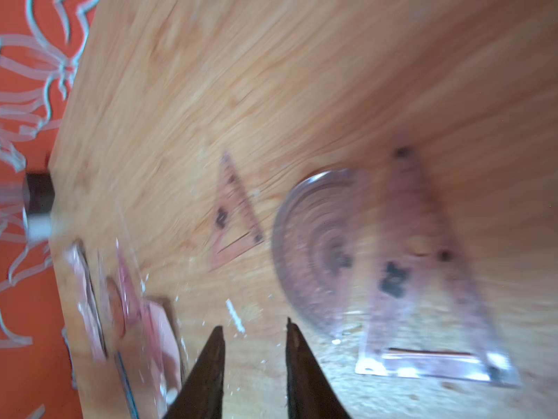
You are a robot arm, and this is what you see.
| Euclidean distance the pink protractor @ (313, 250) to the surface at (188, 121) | 0.161 m. |
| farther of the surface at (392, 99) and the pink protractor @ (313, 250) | The pink protractor @ (313, 250). |
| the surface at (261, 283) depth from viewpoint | 0.185 m. |
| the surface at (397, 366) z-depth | 0.136 m. |
